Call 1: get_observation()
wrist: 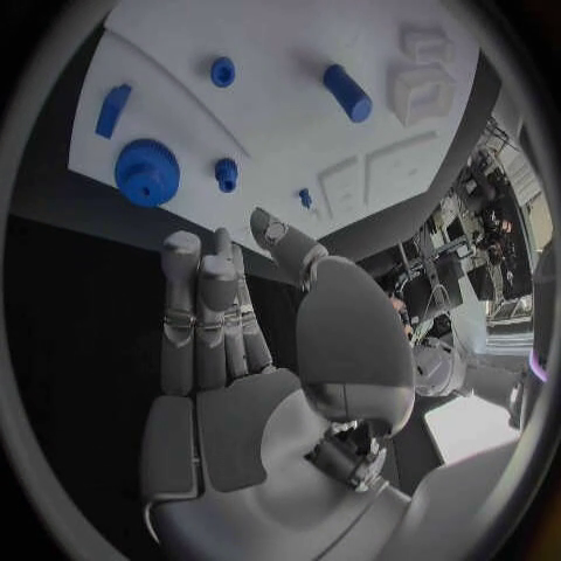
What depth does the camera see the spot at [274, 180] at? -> About 16.8 centimeters.
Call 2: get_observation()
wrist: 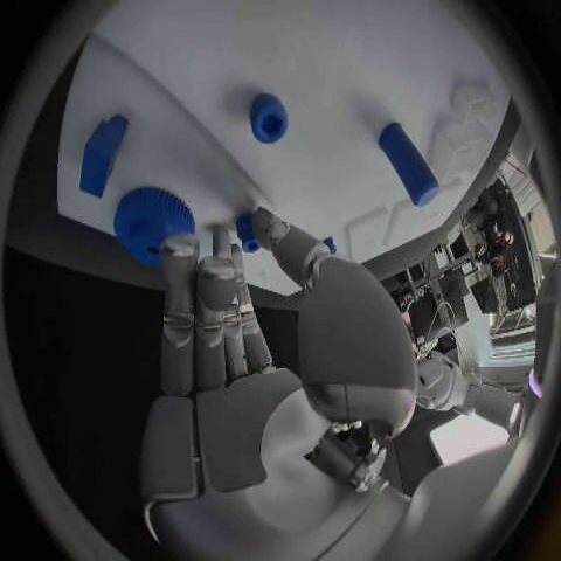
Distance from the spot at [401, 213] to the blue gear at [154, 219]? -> About 24.0 centimeters.
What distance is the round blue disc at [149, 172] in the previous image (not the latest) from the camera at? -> About 8.9 centimeters.
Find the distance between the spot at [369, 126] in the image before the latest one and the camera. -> About 11.4 centimeters.
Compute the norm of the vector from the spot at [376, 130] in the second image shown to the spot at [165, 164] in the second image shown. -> About 12.8 centimeters.
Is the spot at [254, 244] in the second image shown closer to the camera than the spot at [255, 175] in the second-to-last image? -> Yes.
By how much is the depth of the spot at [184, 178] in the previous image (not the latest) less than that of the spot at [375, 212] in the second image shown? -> 2.1 centimeters.
